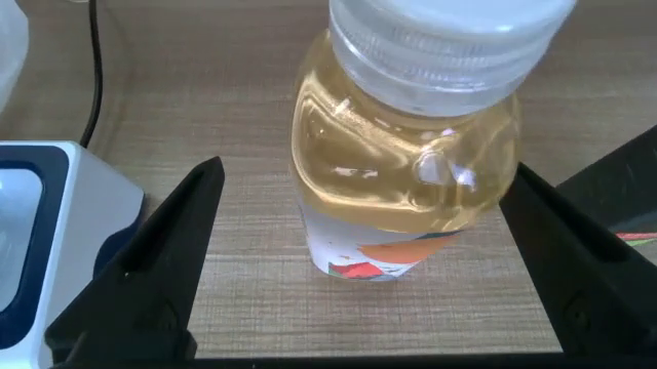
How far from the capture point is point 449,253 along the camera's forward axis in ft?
0.747

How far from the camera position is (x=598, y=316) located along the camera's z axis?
2.84 inches

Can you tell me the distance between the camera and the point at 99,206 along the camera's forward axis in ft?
0.627

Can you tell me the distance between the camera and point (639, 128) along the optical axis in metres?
0.258

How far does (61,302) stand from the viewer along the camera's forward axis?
0.529 feet

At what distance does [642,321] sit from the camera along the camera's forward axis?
2.51 inches

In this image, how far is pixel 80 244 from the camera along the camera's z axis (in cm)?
17.7

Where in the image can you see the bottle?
[404,154]
